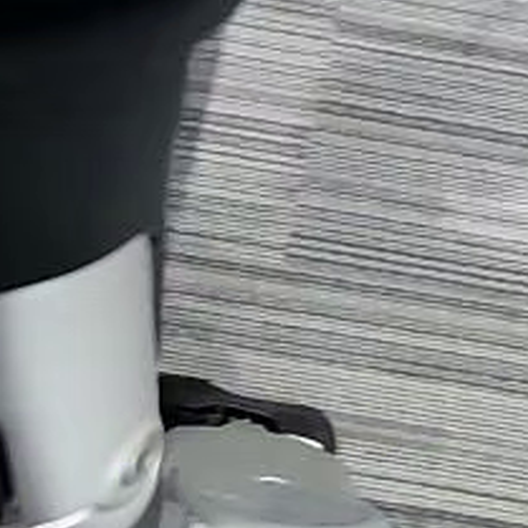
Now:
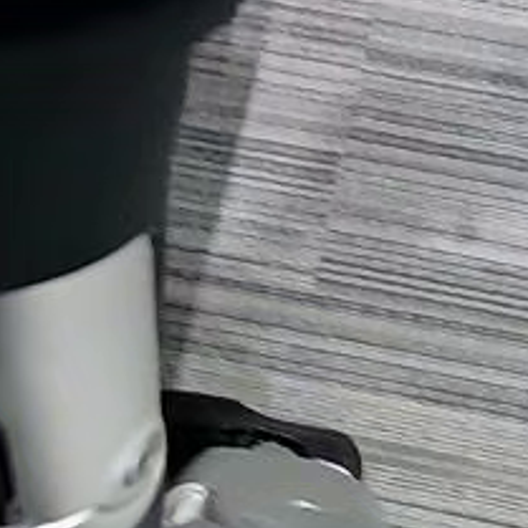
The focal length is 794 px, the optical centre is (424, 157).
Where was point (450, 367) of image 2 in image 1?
[424, 340]
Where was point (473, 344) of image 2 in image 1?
[447, 316]
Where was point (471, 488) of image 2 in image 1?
[444, 459]
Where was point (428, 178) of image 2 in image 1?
[399, 150]
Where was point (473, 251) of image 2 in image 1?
[446, 223]
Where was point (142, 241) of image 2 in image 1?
on the gripper
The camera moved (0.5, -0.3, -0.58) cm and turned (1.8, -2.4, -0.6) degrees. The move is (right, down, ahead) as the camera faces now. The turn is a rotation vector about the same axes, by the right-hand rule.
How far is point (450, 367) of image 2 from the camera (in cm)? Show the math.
In image 1: (424, 340)
Lens distortion: small
Corrected for the turn = (424, 340) rotated by (-1.8, 2.4, 0.6) degrees = (455, 367)
Disparity in x = 455 − 450 = 5 px, too small to triangulate
Depth by eye ≈ 58.6 cm
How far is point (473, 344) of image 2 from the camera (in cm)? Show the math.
In image 1: (447, 316)
Lens distortion: small
Corrected for the turn = (447, 316) rotated by (-1.8, 2.4, 0.6) degrees = (479, 343)
Disparity in x = 479 − 473 = 6 px, too small to triangulate
Depth by eye ≈ 58.9 cm
